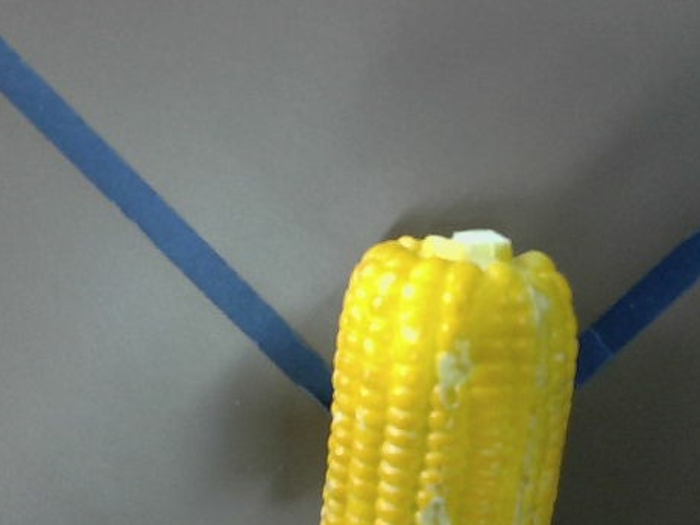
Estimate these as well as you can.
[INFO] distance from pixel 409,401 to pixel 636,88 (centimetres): 9.5
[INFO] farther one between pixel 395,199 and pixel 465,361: pixel 395,199
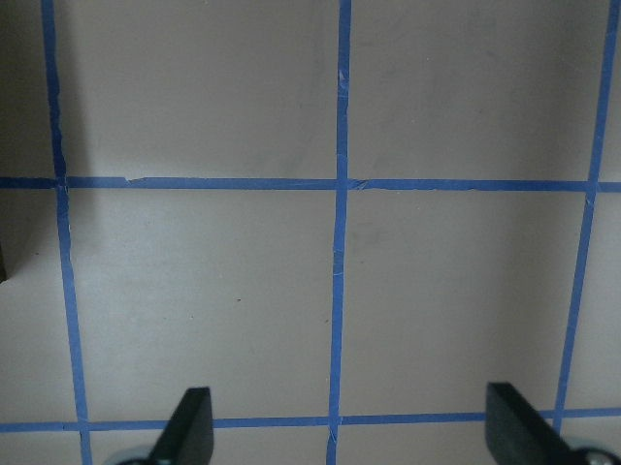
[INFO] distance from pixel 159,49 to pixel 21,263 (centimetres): 23.8
